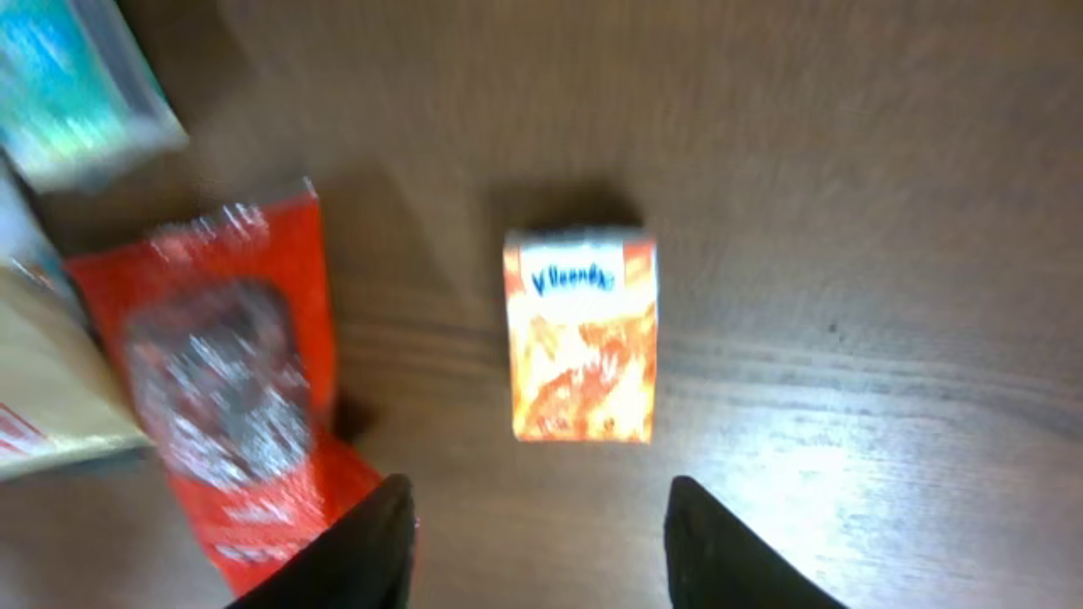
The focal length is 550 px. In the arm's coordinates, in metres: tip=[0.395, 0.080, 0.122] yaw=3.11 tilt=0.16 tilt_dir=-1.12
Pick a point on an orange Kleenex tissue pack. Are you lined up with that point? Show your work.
Orange Kleenex tissue pack: pixel (581, 276)
Spot straight below the gripper: (559, 328)
Gap right in the picture ≈ 0.006 m
Gap up in the picture ≈ 0.018 m
Picture right, in the arm's axes = (cos(yaw), sin(yaw)) = (cos(3.11), sin(3.11)) = (-1.000, 0.032)
Picture up, in the arm's axes = (-sin(yaw), cos(yaw)) = (-0.032, -1.000)
Move = gap right * picture right + gap up * picture up = 0.006 * (-1.000, 0.032) + 0.018 * (-0.032, -1.000) = (-0.007, -0.018) m
Target = tip + move = (0.395, 0.080) + (-0.007, -0.018) = (0.388, 0.062) m
Length of the move = sqrt((-0.007)^2 + (-0.018)^2) = 0.019 m
Lined up (within 0.02 m)? 0.019 < 0.02, so yes
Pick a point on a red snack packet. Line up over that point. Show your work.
Red snack packet: pixel (205, 296)
Spot straight below the gripper: (559, 328)
Gap right in the picture ≈ -0.128 m
Gap up in the picture ≈ 0.007 m
Picture right, in the arm's axes = (cos(yaw), sin(yaw)) = (cos(3.11), sin(3.11)) = (-1.000, 0.032)
Picture up, in the arm's axes = (-sin(yaw), cos(yaw)) = (-0.032, -1.000)
Move = gap right * picture right + gap up * picture up = -0.128 * (-1.000, 0.032) + 0.007 * (-0.032, -1.000) = (0.128, -0.011) m
Target = tip + move = (0.395, 0.080) + (0.128, -0.011) = (0.523, 0.069) m
Length of the move = sqrt(0.128^2 + (-0.011)^2) = 0.128 m
Already lined up (within 0.02 m)? 0.128 >= 0.02, so no
